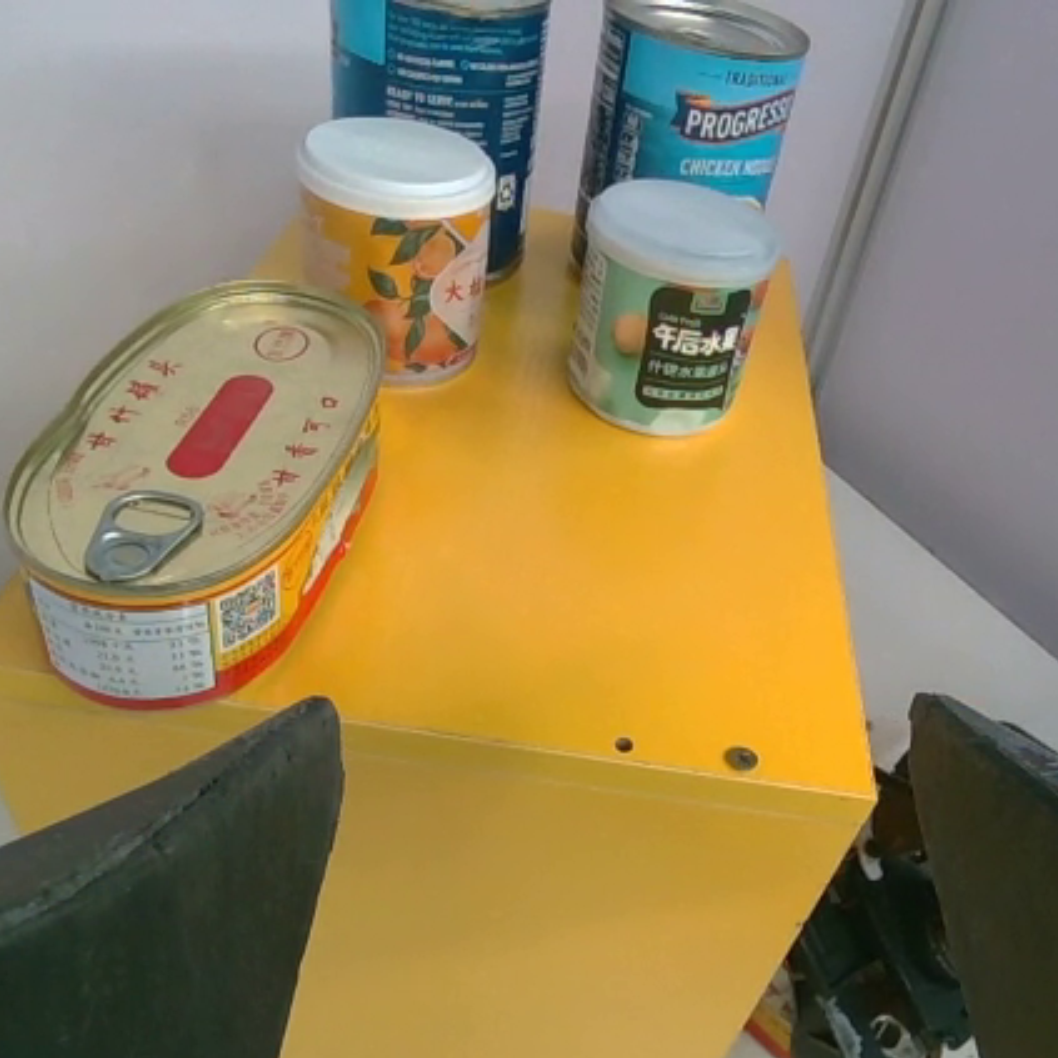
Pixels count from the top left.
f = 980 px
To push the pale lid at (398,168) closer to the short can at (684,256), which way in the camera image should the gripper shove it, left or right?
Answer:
right
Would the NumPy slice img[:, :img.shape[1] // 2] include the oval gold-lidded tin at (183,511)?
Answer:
yes
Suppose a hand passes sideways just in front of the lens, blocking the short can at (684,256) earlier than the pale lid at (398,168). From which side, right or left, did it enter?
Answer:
right
